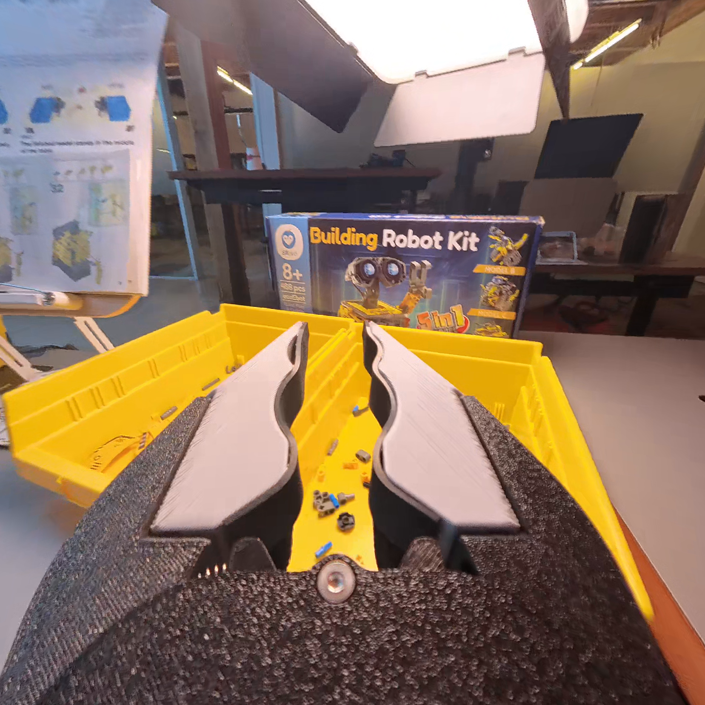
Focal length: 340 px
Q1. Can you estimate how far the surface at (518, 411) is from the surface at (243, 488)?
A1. 371 mm

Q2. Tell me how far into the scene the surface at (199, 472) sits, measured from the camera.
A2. 71 mm

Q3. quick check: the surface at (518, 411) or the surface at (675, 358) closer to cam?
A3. the surface at (518, 411)

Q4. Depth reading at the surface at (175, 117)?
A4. 3443 mm

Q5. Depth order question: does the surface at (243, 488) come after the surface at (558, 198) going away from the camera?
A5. no

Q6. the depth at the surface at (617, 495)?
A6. 238 mm

